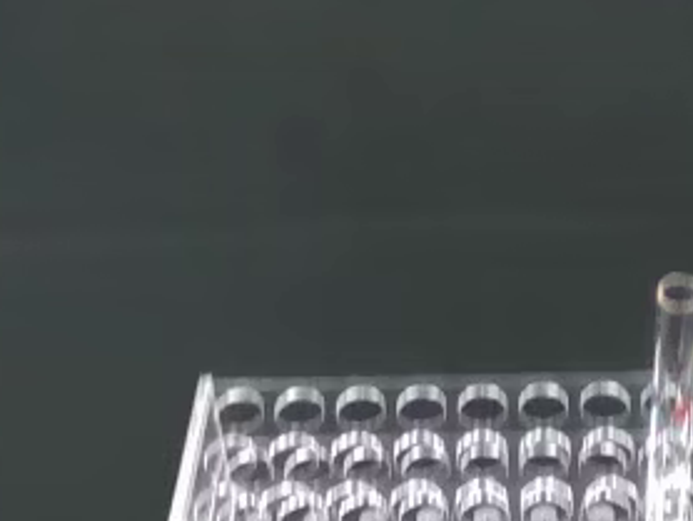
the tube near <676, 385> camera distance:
534 millimeters
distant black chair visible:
no
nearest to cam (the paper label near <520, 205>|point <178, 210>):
not in frame
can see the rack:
yes
